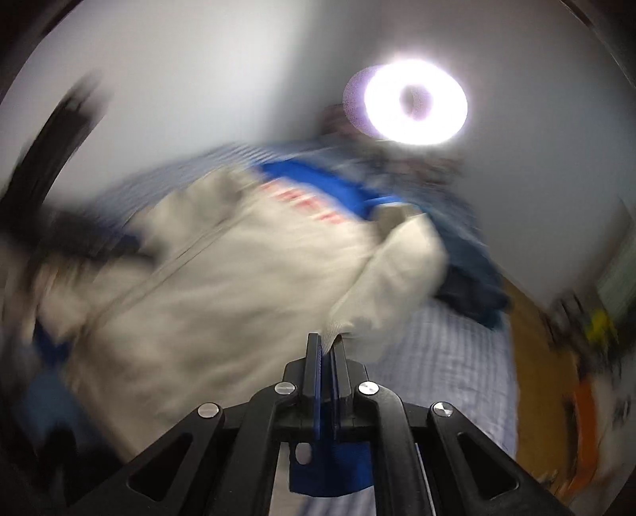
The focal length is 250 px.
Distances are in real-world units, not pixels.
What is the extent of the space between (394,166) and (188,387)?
50.61 inches

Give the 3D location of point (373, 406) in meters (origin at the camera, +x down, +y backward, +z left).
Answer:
(0.041, -0.067, -0.018)

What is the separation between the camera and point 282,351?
0.256 meters

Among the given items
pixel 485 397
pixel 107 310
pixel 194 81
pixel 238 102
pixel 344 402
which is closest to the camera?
pixel 344 402

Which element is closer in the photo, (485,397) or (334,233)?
(485,397)

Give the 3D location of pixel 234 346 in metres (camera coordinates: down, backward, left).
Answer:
(0.077, -0.245, 0.086)

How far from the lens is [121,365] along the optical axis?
0.177 metres

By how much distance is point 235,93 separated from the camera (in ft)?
1.816

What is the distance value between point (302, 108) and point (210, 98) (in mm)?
525

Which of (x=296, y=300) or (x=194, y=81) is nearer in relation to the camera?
(x=296, y=300)

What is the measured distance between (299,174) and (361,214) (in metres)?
0.195

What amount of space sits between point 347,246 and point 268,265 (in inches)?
5.88

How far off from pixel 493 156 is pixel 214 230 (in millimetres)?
1858

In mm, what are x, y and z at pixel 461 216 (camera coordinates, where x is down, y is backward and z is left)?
(-274, -981, -683)

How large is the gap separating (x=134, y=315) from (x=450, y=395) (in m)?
0.413

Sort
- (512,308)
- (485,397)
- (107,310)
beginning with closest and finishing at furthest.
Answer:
(107,310) → (485,397) → (512,308)

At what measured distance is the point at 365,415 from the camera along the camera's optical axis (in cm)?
6.9

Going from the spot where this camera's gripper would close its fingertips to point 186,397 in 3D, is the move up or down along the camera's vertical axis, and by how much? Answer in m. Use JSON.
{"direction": "down", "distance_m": 0.079}

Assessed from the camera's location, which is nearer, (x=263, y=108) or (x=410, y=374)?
(x=410, y=374)

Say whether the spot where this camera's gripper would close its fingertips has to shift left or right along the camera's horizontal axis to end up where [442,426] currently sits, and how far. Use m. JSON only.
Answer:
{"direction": "right", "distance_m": 0.035}

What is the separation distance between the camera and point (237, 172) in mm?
443

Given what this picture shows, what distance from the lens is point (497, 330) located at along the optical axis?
411 mm

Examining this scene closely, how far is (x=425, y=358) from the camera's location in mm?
312

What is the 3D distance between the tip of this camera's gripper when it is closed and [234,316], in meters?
0.171

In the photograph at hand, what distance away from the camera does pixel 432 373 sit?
296mm

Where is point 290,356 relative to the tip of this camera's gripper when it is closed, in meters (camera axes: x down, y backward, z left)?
(0.051, -0.123, 0.028)

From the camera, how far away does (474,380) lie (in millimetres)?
304
